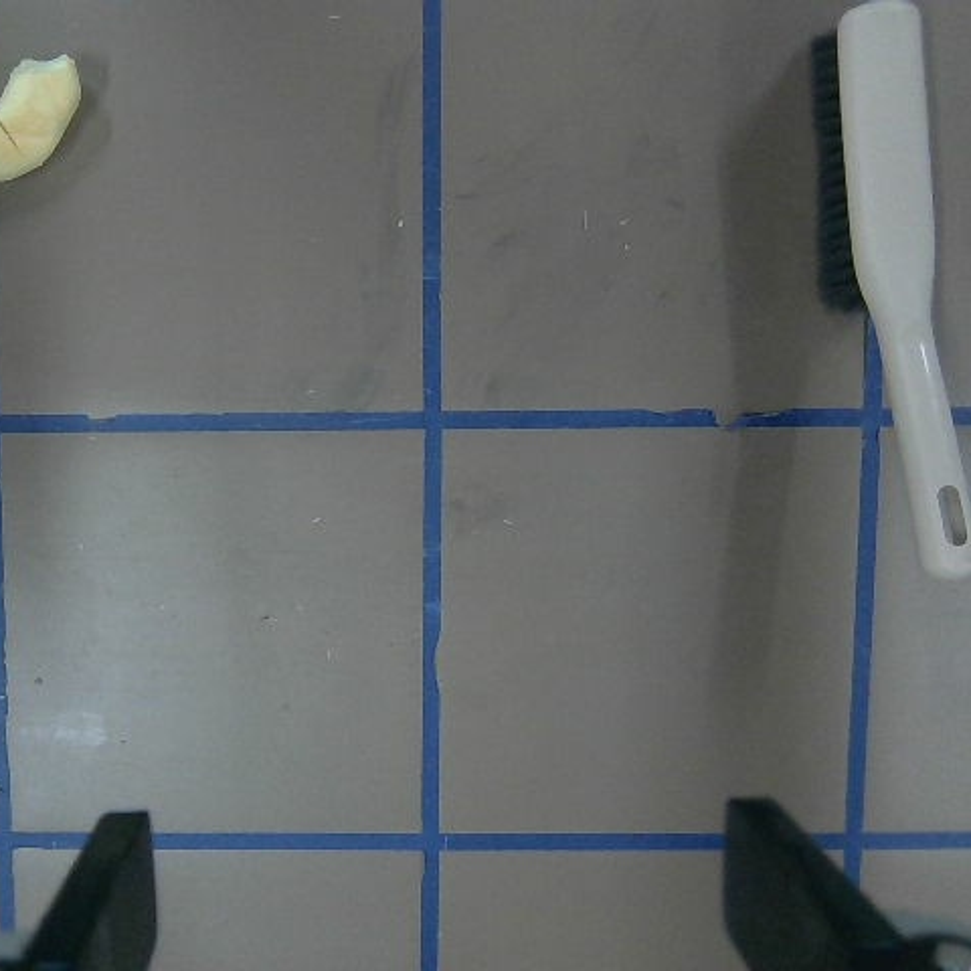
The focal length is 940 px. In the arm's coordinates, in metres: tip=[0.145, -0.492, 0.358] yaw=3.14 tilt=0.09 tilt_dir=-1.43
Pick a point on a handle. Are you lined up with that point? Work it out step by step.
Handle: pixel (913, 375)
Where the gripper would land: (399, 583)
Gap right in the picture ≈ 0.246 m
Gap up in the picture ≈ 0.101 m
Picture right, in the arm's axes = (cos(yaw), sin(yaw)) = (cos(3.14), sin(3.14)) = (-1.000, 0.002)
Picture up, in the arm's axes = (-sin(yaw), cos(yaw)) = (-0.002, -1.000)
Move = gap right * picture right + gap up * picture up = 0.246 * (-1.000, 0.002) + 0.101 * (-0.002, -1.000) = (-0.246, -0.101) m
Goal = tip + move = (0.145, -0.492) + (-0.246, -0.101) = (-0.101, -0.593) m
Distance to move = sqrt((-0.246)^2 + (-0.101)^2) = 0.266 m
Lined up (within 0.02 m)? 0.266 >= 0.02, so no
